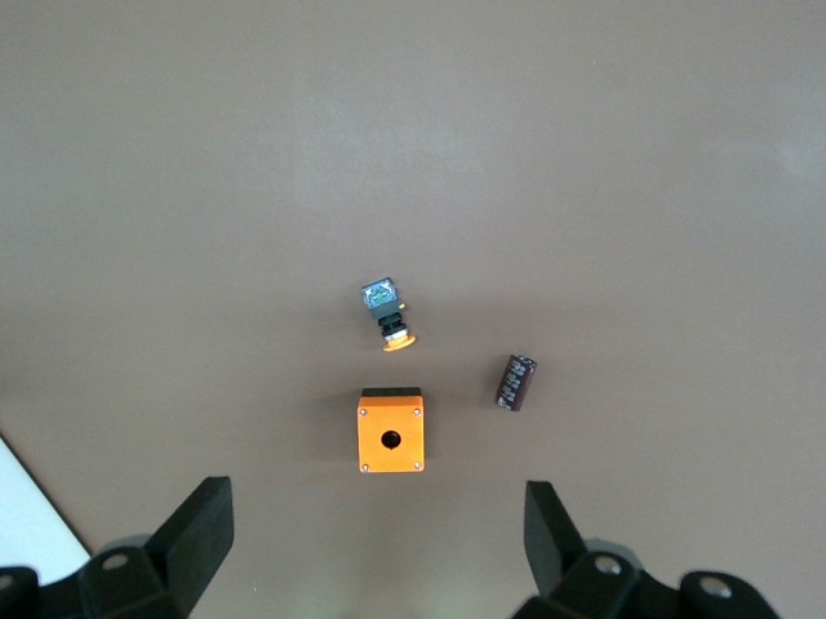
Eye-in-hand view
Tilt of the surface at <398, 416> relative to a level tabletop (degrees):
5
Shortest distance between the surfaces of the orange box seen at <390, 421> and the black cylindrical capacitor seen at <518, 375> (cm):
9.0
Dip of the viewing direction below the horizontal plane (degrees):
79
